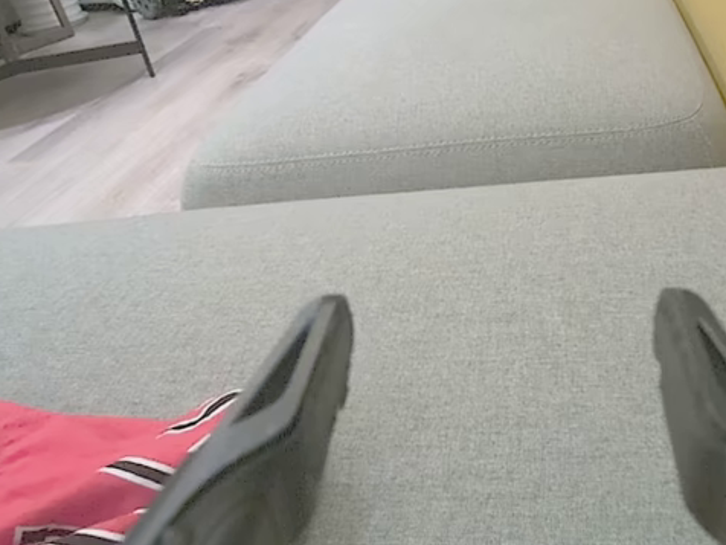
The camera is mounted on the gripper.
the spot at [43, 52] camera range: 319 cm
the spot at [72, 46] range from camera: 322 cm
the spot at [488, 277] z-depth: 40 cm
